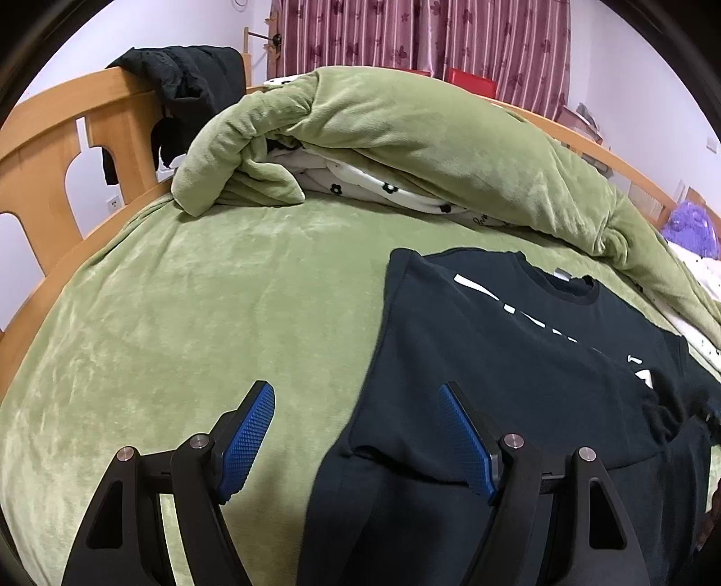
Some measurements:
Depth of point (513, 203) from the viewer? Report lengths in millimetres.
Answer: roughly 375 mm
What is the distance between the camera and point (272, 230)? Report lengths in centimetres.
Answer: roughly 41.0 cm
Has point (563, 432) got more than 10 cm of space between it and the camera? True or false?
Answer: true
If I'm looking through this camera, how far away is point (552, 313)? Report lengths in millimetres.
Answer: roughly 288 mm
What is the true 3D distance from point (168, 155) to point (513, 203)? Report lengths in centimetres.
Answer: roughly 81.5 cm
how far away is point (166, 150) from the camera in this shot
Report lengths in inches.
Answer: roughly 20.1 in
